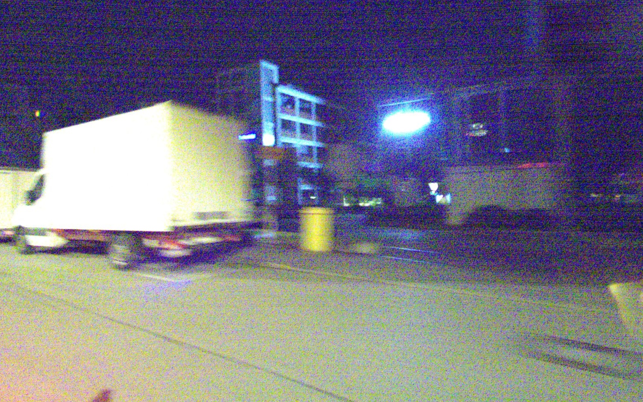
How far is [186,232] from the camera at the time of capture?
753 centimetres

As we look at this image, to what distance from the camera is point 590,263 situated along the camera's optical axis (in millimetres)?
9528

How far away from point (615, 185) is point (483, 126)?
4040 centimetres

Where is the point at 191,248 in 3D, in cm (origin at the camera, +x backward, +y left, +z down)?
(-783, 255, 89)

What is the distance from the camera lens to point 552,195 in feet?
60.2

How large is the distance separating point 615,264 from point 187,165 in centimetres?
934

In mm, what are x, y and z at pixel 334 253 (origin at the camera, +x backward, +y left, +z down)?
(-9871, -303, 1226)

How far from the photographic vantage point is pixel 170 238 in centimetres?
772

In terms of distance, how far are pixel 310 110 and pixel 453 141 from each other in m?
22.2

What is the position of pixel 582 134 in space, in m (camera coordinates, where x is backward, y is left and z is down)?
(-18.31, -11.25, -2.81)

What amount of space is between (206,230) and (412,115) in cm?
5686

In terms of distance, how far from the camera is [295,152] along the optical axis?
111 feet

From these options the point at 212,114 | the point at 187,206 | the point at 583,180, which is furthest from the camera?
the point at 583,180

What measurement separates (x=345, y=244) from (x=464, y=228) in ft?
35.2

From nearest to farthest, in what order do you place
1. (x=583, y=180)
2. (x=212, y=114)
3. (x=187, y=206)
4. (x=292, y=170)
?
(x=187, y=206)
(x=212, y=114)
(x=292, y=170)
(x=583, y=180)

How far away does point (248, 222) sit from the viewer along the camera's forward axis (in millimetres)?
8772

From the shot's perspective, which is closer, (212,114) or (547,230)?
(212,114)

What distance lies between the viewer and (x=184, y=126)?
23.9 ft

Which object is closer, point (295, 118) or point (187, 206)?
point (187, 206)

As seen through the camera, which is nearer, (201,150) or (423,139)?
(201,150)

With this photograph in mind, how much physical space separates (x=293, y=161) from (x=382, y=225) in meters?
12.7

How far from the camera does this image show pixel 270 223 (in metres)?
10.6

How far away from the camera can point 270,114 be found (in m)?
56.2
